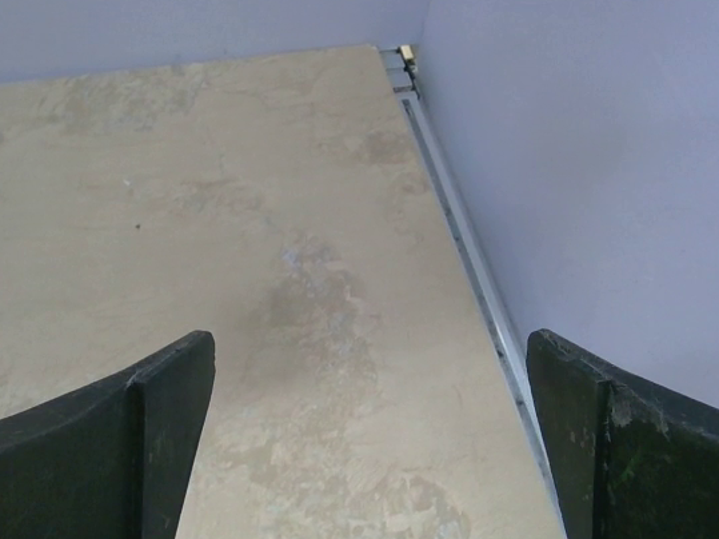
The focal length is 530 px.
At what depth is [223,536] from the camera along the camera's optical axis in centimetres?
37.5

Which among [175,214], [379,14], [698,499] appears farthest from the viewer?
[379,14]

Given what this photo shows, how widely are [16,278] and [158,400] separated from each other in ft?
1.373

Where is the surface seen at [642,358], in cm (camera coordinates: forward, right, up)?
(34.5, 19.1, -6.0)

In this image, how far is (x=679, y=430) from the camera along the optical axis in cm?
7.7

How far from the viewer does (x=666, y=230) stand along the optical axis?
310 millimetres

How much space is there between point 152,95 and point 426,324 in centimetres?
36.5

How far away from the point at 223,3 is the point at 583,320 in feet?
1.491

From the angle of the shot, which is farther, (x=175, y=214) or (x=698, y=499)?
(x=175, y=214)

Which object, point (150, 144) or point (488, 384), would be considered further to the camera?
point (150, 144)

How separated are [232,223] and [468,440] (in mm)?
284

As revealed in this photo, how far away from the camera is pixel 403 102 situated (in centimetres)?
60.4

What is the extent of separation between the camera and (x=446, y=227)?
0.518 metres

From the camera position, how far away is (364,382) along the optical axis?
0.435 meters

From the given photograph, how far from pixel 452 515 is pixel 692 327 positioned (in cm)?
22.1

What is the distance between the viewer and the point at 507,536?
15.38 inches

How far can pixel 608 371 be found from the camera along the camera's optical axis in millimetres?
107

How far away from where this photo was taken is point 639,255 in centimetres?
33.4

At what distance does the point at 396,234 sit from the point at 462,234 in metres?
0.074

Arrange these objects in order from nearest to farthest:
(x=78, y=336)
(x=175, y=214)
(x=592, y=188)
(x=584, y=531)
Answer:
1. (x=584, y=531)
2. (x=592, y=188)
3. (x=78, y=336)
4. (x=175, y=214)

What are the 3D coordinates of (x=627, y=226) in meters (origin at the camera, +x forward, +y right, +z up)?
(0.341, 0.178, 0.029)

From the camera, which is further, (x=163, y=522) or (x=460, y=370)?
(x=460, y=370)

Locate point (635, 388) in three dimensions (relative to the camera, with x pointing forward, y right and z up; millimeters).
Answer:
(97, 53, -23)
